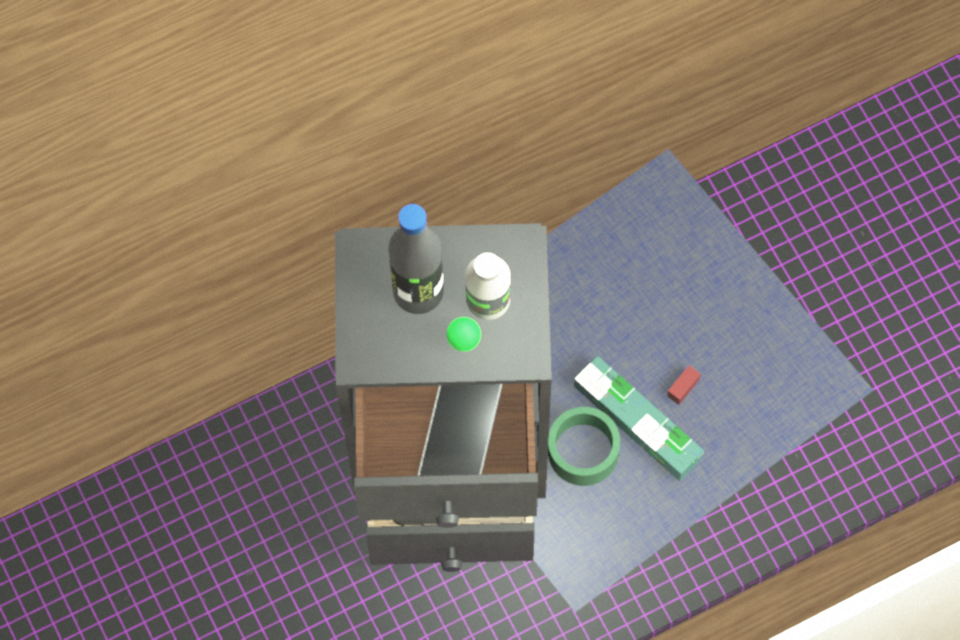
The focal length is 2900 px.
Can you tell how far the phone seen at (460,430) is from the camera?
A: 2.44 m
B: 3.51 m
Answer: B
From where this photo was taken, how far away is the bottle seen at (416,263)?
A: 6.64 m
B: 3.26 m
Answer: B
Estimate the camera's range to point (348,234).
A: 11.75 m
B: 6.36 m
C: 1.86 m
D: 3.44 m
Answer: D
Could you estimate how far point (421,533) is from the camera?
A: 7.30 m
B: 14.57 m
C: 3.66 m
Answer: C
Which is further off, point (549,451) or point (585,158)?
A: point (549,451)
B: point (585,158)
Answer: B
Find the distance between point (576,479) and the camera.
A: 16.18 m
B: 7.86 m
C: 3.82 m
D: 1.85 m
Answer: C
